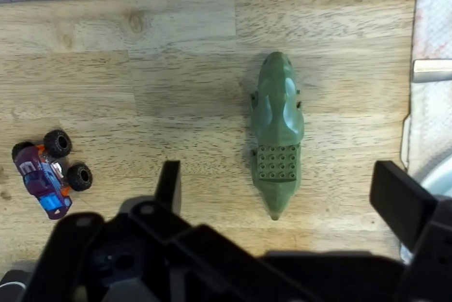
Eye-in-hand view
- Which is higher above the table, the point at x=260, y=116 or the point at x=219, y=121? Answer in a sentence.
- Of the point at x=260, y=116 and the point at x=219, y=121, the point at x=260, y=116 is higher.
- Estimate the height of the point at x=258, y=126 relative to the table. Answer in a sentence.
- Relative to the table, the height of the point at x=258, y=126 is 42 mm.
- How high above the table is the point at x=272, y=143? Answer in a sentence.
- Relative to the table, the height of the point at x=272, y=143 is 51 mm.
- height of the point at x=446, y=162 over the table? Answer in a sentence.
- Relative to the table, the height of the point at x=446, y=162 is 21 mm.
